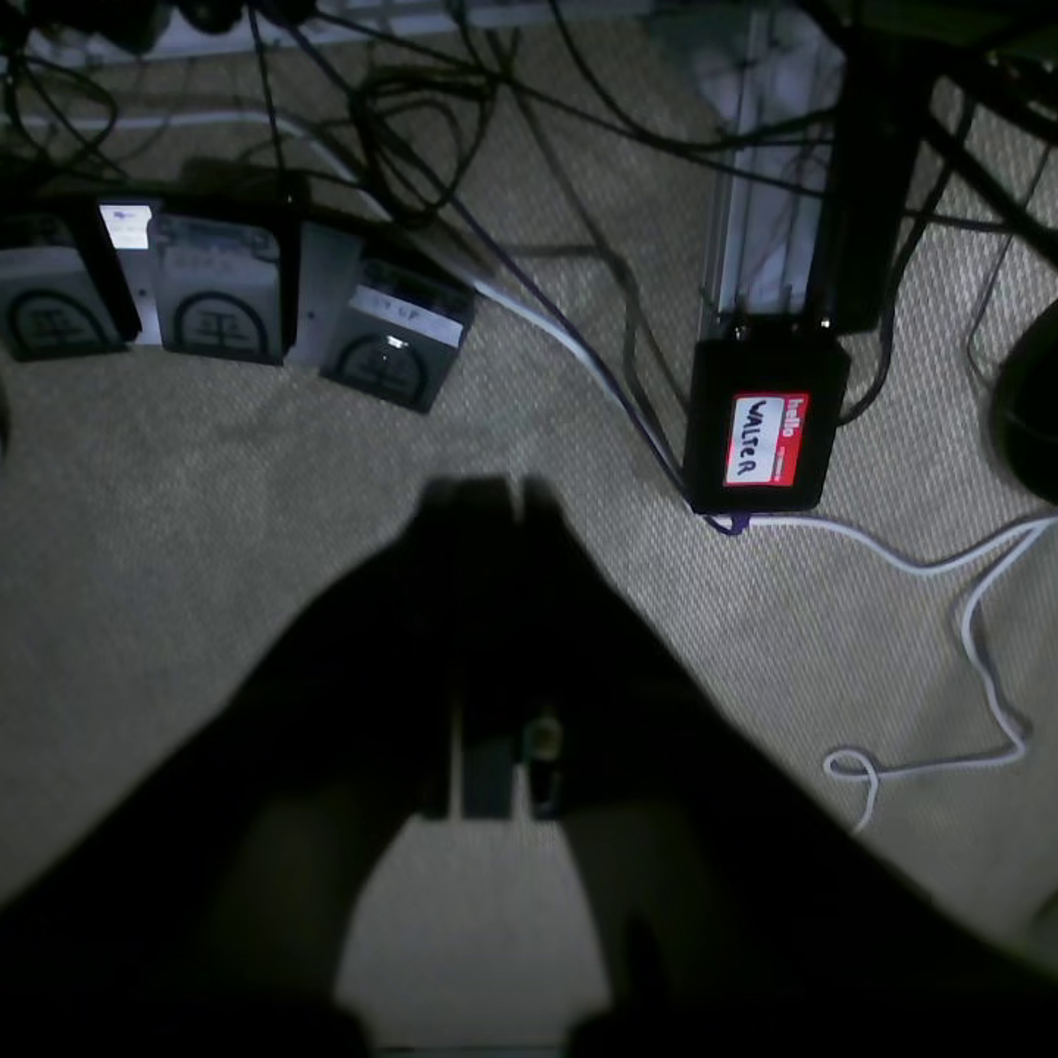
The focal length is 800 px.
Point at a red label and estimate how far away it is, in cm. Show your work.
Pixel: (763, 426)
Edge pixels: (759, 485), (773, 393)
Size in pixels = √((773 − 759)² + (485 − 393)²) = 93 px
True size ≈ 7.3 cm
Distance = focal length × true size ÷ size in pixels = 800 × 7.3 ÷ 93 = 62.8 cm
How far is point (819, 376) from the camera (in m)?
0.567
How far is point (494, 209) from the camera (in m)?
0.558
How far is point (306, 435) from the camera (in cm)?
67.0
